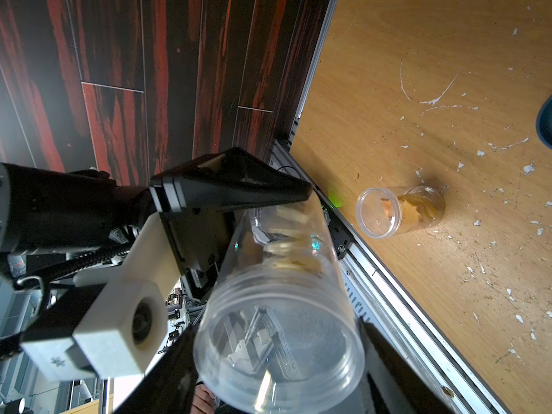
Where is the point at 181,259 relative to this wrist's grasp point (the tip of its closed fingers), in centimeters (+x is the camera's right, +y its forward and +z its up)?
(-6.9, 7.4, 1.4)

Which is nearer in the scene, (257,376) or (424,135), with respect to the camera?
(257,376)

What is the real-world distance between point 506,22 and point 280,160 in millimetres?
527

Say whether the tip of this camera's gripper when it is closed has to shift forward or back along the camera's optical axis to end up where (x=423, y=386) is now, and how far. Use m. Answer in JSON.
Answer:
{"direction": "back", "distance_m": 0.030}

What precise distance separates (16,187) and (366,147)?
0.471 metres

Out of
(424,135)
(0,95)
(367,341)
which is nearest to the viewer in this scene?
(367,341)

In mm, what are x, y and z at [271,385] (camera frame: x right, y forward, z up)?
(-2, 93, -66)

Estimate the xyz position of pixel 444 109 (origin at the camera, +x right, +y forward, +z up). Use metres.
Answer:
(0.245, 0.338, 0.133)

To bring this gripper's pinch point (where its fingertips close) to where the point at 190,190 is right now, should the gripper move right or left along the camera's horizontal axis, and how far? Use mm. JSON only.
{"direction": "left", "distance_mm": 53}

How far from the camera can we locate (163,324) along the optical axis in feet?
0.397

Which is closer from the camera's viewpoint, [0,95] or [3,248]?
[3,248]

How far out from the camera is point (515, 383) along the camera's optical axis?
28.8 cm

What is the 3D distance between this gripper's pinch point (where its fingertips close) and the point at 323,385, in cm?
2.4

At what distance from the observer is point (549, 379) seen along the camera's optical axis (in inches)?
10.36

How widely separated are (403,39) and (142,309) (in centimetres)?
49.0

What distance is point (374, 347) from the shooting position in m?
0.085

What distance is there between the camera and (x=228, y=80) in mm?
582

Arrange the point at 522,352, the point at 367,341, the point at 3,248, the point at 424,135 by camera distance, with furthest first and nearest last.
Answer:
the point at 424,135, the point at 522,352, the point at 3,248, the point at 367,341

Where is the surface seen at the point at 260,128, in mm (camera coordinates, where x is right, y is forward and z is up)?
(-47, 697, 222)

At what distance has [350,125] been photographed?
487 mm

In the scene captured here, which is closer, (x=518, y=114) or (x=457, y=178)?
(x=518, y=114)

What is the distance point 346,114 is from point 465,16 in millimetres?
220

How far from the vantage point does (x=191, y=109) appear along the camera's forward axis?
58.6 centimetres

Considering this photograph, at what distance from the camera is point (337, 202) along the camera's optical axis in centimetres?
53.1

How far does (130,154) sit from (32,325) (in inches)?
23.06

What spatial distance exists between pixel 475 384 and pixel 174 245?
433 mm

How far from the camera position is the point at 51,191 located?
14.7 cm
